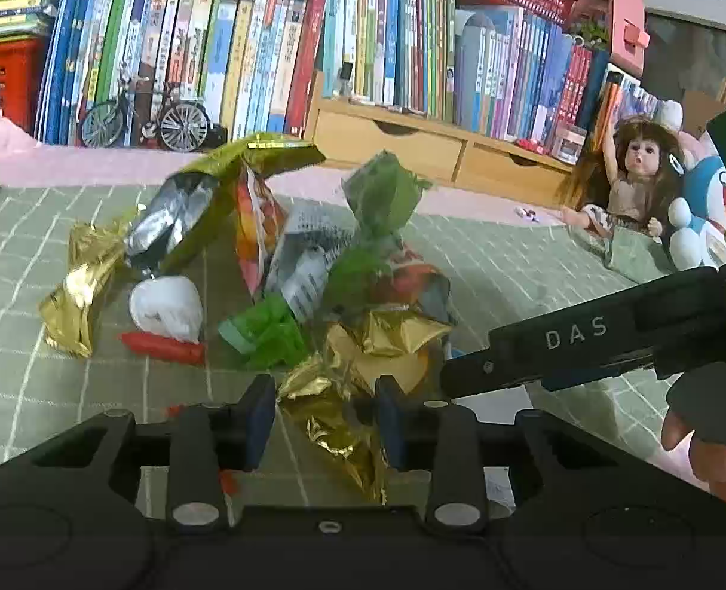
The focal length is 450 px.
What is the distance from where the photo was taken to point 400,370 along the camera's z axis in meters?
0.210

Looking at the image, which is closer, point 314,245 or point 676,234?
point 314,245

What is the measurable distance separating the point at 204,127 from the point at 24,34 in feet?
0.892

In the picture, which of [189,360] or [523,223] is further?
[523,223]

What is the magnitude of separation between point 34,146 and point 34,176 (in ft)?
0.392

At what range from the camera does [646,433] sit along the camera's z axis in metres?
0.246

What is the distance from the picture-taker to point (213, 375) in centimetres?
20.3

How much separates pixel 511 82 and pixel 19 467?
748 millimetres

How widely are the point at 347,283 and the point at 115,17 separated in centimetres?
46.7

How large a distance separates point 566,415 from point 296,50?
1.730 feet

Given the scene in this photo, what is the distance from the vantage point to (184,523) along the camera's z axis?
55 millimetres

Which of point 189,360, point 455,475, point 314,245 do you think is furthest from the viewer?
point 314,245

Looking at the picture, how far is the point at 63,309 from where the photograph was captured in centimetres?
18.0

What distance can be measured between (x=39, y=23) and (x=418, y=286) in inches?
20.01

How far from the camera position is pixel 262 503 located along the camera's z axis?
6.08 inches

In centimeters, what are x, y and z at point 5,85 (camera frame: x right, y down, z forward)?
(-41.7, -24.6, 35.5)

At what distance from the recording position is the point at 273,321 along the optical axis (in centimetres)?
21.4

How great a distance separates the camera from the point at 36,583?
0.036m

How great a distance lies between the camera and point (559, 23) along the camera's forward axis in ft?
2.109

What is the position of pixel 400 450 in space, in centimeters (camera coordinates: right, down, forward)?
(0.9, 3.5, 9.7)

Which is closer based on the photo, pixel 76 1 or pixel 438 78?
pixel 76 1

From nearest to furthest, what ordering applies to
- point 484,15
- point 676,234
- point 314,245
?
1. point 314,245
2. point 676,234
3. point 484,15

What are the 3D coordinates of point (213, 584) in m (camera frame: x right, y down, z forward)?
(-0.018, 0.036, 0.045)
